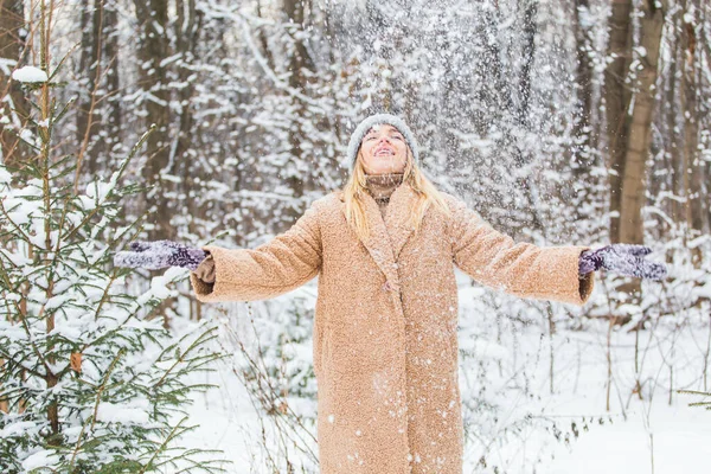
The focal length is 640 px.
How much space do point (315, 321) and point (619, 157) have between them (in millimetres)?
6818

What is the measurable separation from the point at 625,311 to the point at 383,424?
13.6 feet

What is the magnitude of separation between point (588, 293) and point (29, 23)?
3.06 m

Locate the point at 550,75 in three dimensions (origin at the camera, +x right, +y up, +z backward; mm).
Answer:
(2091, 1735, -6859)

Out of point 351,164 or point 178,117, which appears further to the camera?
point 178,117

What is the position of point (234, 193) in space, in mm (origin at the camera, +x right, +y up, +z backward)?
(-1886, 672, -9930)

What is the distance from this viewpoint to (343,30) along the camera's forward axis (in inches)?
289

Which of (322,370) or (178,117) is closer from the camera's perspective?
(322,370)

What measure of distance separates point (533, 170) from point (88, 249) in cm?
503

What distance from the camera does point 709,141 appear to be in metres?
11.2

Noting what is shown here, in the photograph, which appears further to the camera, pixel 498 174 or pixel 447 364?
pixel 498 174

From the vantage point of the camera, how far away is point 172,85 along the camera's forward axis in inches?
376

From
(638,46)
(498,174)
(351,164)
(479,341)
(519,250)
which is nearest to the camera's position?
(519,250)

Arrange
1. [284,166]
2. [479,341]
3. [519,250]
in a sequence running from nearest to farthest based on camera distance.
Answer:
[519,250]
[479,341]
[284,166]

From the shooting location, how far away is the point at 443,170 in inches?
270

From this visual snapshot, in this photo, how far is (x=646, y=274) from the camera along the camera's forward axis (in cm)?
176

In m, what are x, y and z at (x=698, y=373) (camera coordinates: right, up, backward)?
(3.04, -1.21, -5.66)

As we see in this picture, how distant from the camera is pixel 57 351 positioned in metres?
2.28

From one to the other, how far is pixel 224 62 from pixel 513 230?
234 inches

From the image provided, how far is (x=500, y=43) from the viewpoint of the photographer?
5.59 m

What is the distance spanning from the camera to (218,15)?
9.76m

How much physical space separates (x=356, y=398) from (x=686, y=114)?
34.6ft

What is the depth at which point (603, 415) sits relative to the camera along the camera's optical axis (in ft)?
16.1
